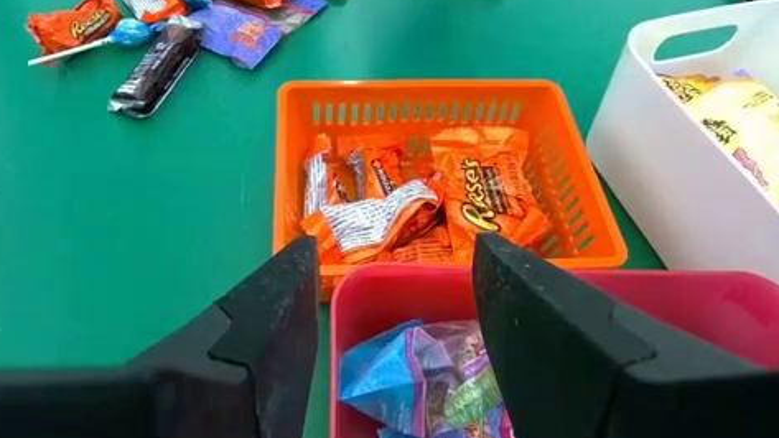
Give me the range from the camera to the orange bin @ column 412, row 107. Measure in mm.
Looks like 295 mm.
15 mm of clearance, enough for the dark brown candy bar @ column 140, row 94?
No.
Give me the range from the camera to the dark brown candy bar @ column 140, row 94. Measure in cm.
The camera is 33.6 cm from the dark brown candy bar @ column 140, row 94.
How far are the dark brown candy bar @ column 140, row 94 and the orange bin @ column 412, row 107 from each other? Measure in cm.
Roughly 17.0 cm in a straight line.
